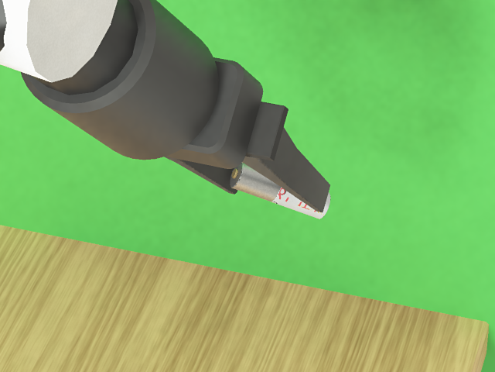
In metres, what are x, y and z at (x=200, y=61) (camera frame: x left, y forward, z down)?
(0.019, 0.787, -0.051)

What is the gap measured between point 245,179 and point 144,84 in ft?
0.670

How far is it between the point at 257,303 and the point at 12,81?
0.214 m

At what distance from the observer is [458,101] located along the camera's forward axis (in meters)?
1.132

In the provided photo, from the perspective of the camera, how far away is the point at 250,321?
1.243m

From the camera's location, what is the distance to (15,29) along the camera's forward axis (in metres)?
0.656

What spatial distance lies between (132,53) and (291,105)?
0.436 meters

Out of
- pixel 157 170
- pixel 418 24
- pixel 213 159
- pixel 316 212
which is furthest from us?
pixel 157 170

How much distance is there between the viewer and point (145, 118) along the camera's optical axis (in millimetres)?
766

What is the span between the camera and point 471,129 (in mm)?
1143

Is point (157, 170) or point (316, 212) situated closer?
point (316, 212)

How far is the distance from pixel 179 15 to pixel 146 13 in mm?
410

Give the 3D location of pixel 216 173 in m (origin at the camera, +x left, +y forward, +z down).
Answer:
(0.015, 0.939, -0.006)

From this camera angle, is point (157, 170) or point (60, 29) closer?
point (60, 29)

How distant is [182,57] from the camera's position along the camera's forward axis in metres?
0.769

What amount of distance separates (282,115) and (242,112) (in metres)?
0.022

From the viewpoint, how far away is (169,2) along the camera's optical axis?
114.9 cm

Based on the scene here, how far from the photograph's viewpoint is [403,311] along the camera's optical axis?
1248mm

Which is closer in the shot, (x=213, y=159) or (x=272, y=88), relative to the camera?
(x=213, y=159)

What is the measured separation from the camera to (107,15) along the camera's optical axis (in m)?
0.700

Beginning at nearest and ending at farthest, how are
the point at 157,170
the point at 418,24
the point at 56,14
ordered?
1. the point at 56,14
2. the point at 418,24
3. the point at 157,170

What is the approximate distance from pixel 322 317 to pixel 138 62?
53.0 cm

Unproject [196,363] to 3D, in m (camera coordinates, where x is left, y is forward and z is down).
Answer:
(0.033, 1.215, 0.112)
